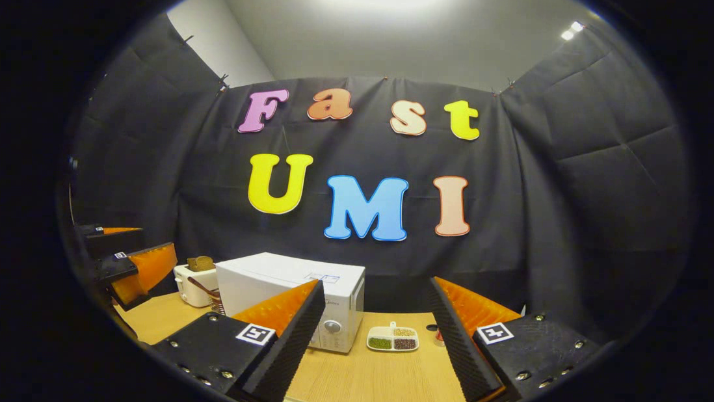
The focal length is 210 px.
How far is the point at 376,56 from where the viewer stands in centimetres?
181.2

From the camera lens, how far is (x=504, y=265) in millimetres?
718

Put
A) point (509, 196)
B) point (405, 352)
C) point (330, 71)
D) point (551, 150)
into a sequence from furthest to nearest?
point (330, 71) → point (509, 196) → point (551, 150) → point (405, 352)

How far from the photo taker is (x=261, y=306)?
0.339 ft

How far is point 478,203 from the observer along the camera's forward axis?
0.813 metres

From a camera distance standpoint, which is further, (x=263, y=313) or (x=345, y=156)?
(x=345, y=156)

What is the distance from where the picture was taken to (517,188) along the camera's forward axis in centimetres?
75.5

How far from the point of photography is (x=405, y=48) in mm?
1606

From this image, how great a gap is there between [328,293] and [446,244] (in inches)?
23.13

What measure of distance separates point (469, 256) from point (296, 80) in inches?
56.58

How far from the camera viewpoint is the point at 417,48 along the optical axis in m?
1.567

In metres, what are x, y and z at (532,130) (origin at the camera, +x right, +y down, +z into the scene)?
(0.786, -0.361, 0.641)

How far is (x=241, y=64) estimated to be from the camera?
1.553 m

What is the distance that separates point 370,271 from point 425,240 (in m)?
0.278

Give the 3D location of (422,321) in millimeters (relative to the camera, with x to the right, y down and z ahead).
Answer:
(229, 508, 625)

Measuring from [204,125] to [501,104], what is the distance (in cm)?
184.9

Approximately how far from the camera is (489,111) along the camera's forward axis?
875 millimetres

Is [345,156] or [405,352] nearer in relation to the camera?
[405,352]

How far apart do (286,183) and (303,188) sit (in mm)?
91

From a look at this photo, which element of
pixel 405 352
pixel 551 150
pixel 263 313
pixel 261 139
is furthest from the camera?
pixel 261 139

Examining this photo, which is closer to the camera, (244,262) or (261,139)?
(244,262)

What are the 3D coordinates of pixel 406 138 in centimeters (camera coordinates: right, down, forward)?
(22.8, -32.8, 90.7)

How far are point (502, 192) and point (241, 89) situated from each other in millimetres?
1716
